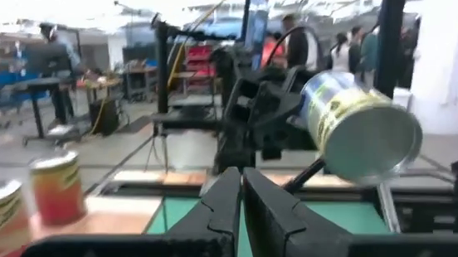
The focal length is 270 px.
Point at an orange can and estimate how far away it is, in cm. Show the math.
Position in the image: (54, 169)
Opposite edges: (52, 154), (63, 224)
Size in pixels = √((63 − 52)² + (224 − 154)²) = 71 px
True size ≈ 10.4 cm
Depth = focal length × true size ÷ size in pixels = 270 × 10.4 ÷ 71 = 39.5 cm
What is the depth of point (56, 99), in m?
4.19
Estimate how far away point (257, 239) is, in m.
0.08
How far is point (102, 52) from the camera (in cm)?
523.2
